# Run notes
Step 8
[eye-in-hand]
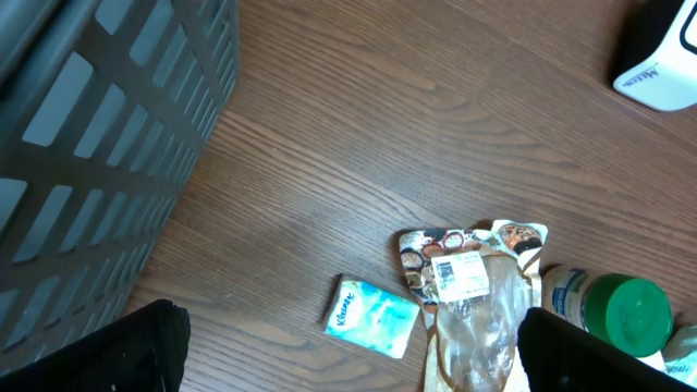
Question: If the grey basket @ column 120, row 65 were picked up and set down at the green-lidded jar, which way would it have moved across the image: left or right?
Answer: right

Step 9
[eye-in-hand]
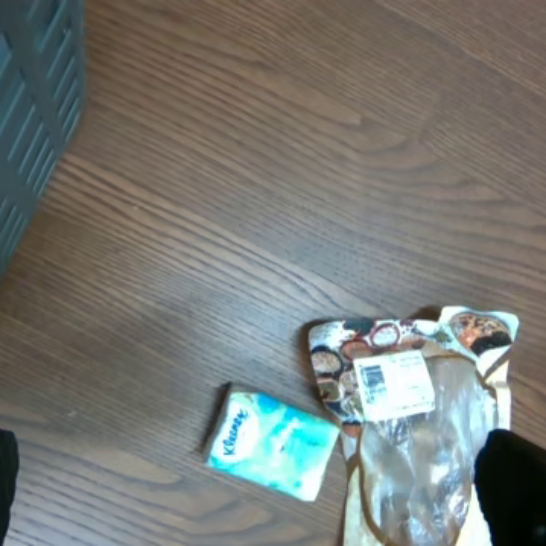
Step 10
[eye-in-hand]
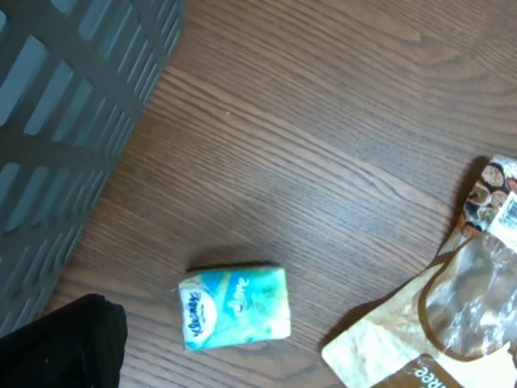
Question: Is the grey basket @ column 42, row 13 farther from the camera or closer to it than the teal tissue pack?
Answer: closer

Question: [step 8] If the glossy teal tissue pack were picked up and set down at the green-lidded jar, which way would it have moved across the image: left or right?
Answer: right

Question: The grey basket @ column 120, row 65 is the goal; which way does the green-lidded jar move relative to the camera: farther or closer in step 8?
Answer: closer

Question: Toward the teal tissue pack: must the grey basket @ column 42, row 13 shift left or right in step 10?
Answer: right

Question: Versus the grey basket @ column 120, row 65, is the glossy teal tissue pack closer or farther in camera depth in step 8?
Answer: farther

